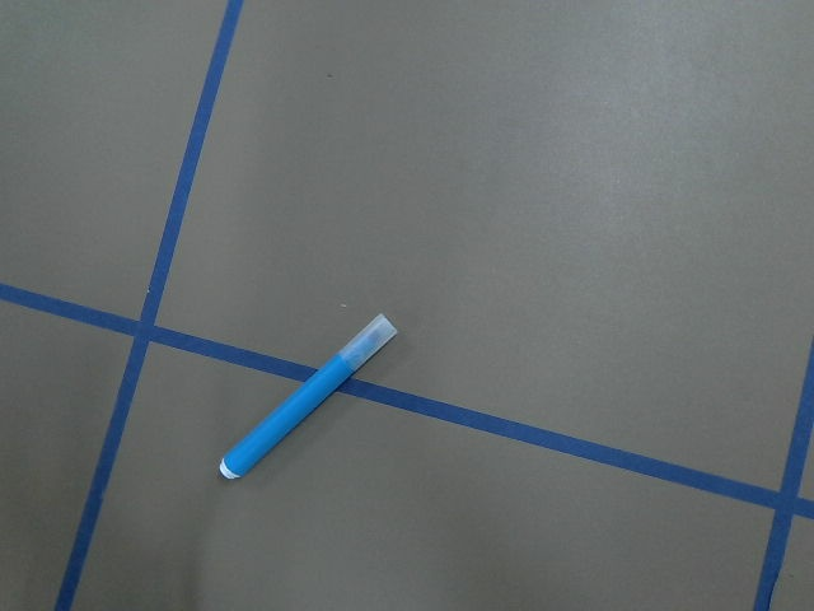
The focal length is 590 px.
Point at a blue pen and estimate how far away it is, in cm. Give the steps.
Location: (238, 461)
Edges: (223, 475), (388, 321)
Apparent span = √((388 - 223)² + (475 - 321)²) = 226 px
Real span ≈ 13.2 cm
Distance = focal length × real span / apparent span = 590 × 13.2 / 226 = 34.5 cm
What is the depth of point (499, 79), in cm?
36.6
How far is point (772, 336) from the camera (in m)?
0.34
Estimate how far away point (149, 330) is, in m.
0.37
